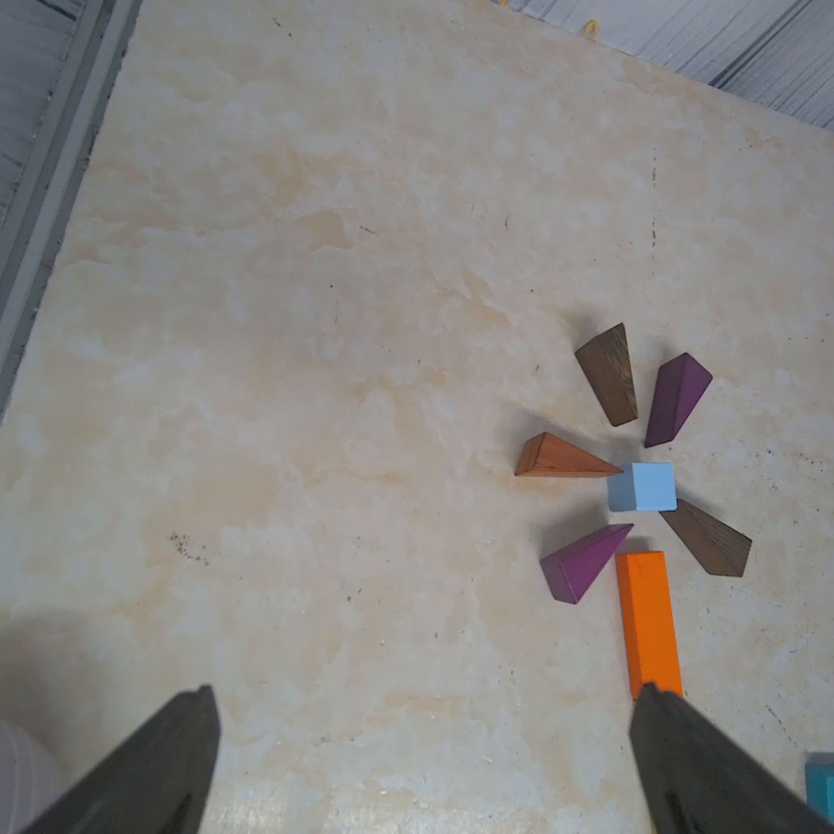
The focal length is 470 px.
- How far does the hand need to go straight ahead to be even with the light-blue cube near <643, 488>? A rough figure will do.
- It's 19 cm.
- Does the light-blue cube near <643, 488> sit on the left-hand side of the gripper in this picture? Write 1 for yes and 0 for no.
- 0
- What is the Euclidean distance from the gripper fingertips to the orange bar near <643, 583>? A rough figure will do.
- Estimated at 26 cm.
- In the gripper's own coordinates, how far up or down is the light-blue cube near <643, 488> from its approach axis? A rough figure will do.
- Move the gripper 7 cm down.
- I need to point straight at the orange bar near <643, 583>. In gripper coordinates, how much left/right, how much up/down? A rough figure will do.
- Shift 15 cm right and 13 cm down.
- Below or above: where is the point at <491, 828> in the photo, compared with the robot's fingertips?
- The point at <491, 828> appears below the robot's fingertips in the photo.
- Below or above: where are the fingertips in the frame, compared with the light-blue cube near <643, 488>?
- The fingertips appear below the light-blue cube near <643, 488> in the frame.
